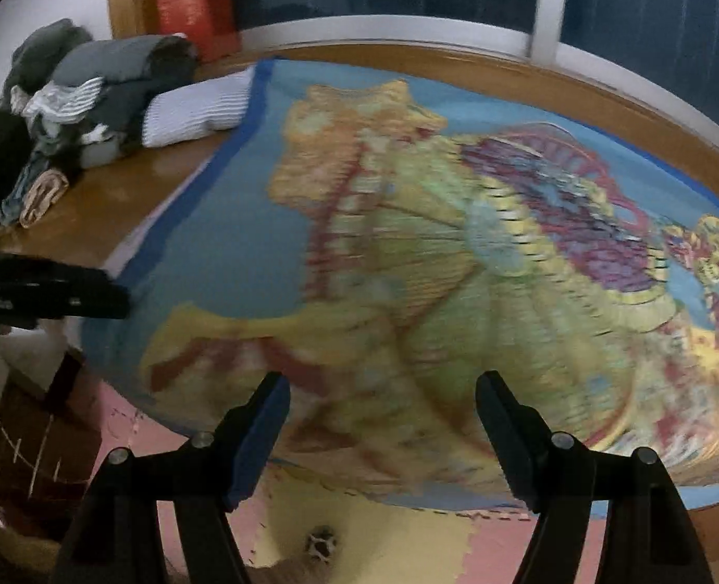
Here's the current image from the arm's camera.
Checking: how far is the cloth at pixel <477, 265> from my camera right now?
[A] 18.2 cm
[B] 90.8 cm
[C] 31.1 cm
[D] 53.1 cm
[A] 18.2 cm
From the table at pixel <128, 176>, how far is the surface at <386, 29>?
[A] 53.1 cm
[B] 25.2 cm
[A] 53.1 cm
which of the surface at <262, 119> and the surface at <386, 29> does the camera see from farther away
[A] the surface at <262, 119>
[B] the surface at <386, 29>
[B] the surface at <386, 29>
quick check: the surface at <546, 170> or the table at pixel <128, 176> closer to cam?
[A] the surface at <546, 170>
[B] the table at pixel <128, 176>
[A] the surface at <546, 170>
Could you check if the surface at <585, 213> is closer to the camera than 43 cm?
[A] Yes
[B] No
[A] Yes
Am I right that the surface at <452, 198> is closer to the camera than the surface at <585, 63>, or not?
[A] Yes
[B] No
[A] Yes
